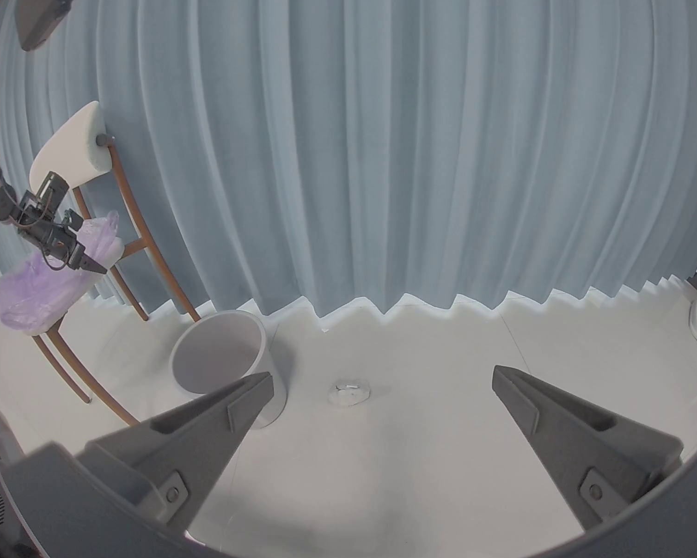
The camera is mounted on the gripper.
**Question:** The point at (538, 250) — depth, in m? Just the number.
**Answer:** 0.586

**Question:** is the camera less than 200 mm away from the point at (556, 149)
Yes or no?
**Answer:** No.

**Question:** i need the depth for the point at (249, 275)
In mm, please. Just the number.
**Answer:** 731

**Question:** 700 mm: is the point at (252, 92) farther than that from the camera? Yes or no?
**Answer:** No.

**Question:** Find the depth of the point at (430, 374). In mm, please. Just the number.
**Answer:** 603

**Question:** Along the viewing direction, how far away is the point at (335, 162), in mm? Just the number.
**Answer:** 555

